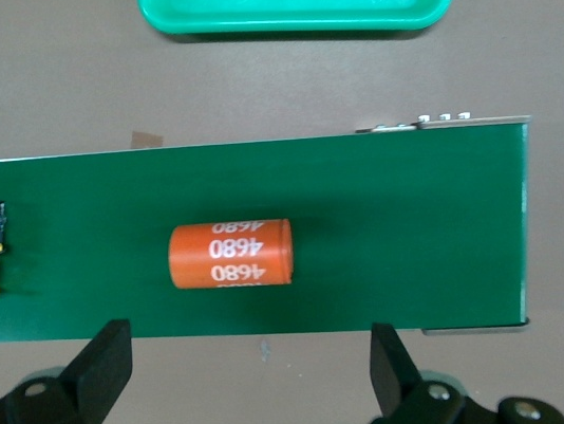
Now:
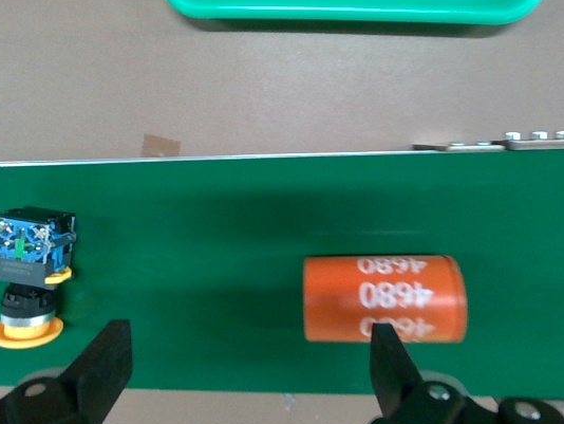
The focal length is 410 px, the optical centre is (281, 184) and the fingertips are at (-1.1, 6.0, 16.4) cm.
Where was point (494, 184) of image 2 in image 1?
[407, 157]
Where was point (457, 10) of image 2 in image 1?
[382, 18]
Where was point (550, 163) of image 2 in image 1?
[451, 138]
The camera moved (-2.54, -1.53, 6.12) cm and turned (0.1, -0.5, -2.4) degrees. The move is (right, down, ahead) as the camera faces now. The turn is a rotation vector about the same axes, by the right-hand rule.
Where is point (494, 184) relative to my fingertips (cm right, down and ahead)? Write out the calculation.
Match in image 1: (407, 157)
Lens distortion: small
Corrected for the turn = (407, 157) rotated by (-0.1, 0.5, 2.4) degrees = (412, 163)
Parallax in x = 412 - 494 = -82 px
Pixels from centre = 412 - 281 = 131 px
Depth = (focal length * move right - pixels from centre * move ahead) / parallax = (410 * (-2.54) - 131 * 6.12) / (-82) = (-1041.4 - 801.72) / (-82) = -1843.12 / (-82) = 22.5 cm
Right of the camera = (x - centre x) * depth / focal length = (494 - 281) * 22.5 / 410 = 11.7 cm
Down from the camera = (y - centre y) * depth / focal length = (184 - 184) * 22.5 / 410 = 0.0 cm
From the fingertips = (right, down, depth) - fingertips = (11.7, 0.0, 22.5) - (-1.1, 6.0, 16.4) = (12.8, -6.0, 6.1) cm
Between the fingers? no
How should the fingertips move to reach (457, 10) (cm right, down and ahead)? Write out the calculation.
Match in image 1: (382, 18)
Lens distortion: small
Corrected for the turn = (382, 18) rotated by (-0.1, 0.5, 2.4) degrees = (393, 23)
Parallax in x = 393 - 457 = -64 px
Pixels from centre = 393 - 281 = 112 px
Depth = (focal length * move right - pixels from centre * move ahead) / parallax = (410 * (-2.54) - 112 * 6.12) / (-64) = (-1041.4 - 685.44) / (-64) = -1726.84 / (-64) = 27.0 cm
Right of the camera ≈ 11.7 cm
Down from the camera ≈ -11.6 cm
From the fingertips = (right, down, depth) - fingertips = (11.7, -11.6, 27.0) - (-1.1, 6.0, 16.4) = (12.8, -17.6, 10.6) cm
Between the fingers? no
